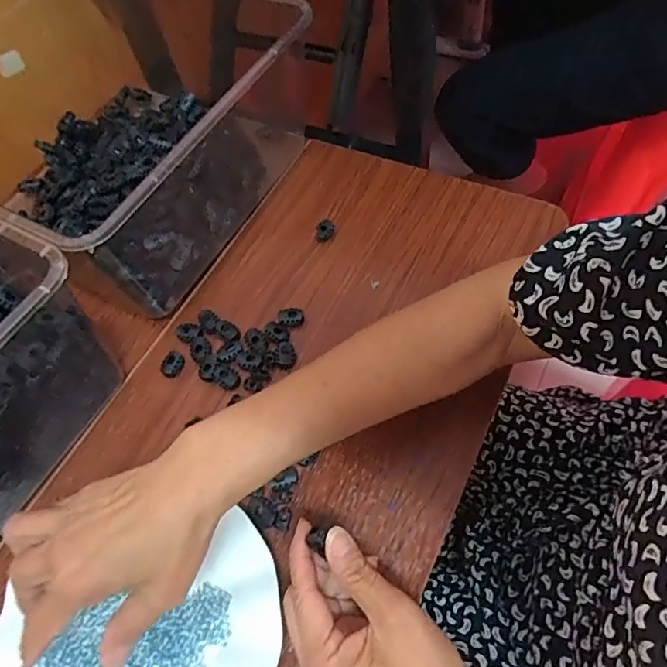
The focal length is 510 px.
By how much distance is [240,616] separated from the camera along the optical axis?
0.329 metres

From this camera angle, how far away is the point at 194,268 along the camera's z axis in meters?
0.455

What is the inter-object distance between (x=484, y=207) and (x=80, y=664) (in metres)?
0.481

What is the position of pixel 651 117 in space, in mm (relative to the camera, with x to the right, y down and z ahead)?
(393, -267, 632)

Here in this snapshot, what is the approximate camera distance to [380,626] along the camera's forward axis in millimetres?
280

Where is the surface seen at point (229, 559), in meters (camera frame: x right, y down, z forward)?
(-0.072, 0.156, 0.352)

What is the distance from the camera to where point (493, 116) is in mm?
676

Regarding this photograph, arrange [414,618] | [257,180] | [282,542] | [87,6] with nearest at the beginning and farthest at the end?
[414,618] < [282,542] < [257,180] < [87,6]

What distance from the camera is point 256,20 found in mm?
571

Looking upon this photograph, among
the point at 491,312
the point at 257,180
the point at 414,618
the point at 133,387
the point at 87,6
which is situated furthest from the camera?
the point at 87,6

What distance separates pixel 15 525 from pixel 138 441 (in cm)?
11.6

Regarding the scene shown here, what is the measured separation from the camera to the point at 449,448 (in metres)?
0.388

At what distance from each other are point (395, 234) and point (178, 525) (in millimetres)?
317

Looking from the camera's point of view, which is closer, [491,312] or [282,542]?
[491,312]

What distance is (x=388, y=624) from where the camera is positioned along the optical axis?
0.910 feet

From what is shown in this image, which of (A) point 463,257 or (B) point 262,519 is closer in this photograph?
(B) point 262,519

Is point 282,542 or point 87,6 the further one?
point 87,6

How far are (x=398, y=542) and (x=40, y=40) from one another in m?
0.684

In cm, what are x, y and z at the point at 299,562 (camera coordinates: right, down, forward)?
(-2.0, 13.7, 30.5)

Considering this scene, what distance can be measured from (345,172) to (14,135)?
399 millimetres

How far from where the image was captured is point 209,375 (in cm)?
42.6

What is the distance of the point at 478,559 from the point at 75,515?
0.338m

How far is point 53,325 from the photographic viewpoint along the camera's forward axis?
0.375 metres
